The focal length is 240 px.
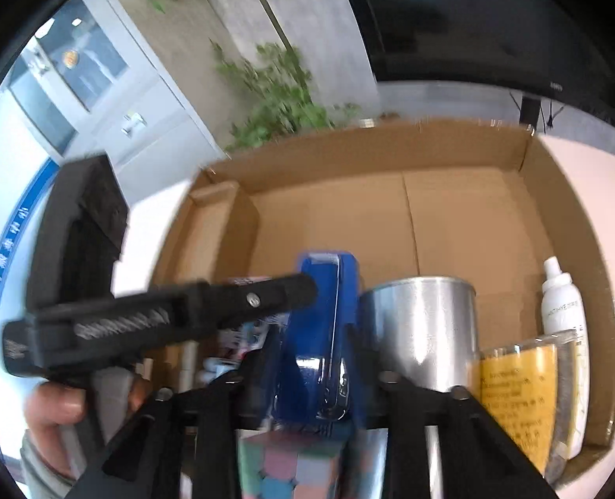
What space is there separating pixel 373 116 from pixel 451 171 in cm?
71.4

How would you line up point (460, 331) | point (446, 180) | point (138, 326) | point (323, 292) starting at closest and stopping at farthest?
1. point (138, 326)
2. point (460, 331)
3. point (323, 292)
4. point (446, 180)

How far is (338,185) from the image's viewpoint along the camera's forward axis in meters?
0.294

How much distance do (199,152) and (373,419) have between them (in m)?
0.780

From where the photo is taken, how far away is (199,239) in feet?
0.877

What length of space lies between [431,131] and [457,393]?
25.4 cm

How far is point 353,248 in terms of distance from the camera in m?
0.239

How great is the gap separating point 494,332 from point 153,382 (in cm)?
32.5

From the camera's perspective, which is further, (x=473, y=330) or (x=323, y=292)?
(x=323, y=292)

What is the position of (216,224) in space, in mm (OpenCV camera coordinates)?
(-107, -30, 268)

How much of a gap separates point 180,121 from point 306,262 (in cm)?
66.2

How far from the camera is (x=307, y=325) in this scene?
14.5cm

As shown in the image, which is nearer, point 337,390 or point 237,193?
point 337,390

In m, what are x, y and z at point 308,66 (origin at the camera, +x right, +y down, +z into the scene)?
(0.000, -0.655, 0.675)

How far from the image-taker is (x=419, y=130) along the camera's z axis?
0.219 metres

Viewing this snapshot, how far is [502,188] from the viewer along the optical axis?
207 mm

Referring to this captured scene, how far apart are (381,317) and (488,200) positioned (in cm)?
20.2

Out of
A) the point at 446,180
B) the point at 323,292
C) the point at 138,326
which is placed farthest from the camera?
the point at 446,180

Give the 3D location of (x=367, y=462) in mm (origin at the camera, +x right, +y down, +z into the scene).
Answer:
(32, 114, 87)

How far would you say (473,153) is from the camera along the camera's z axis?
0.219m

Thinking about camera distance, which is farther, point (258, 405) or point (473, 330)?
point (473, 330)

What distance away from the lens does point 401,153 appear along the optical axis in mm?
248

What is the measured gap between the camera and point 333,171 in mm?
290
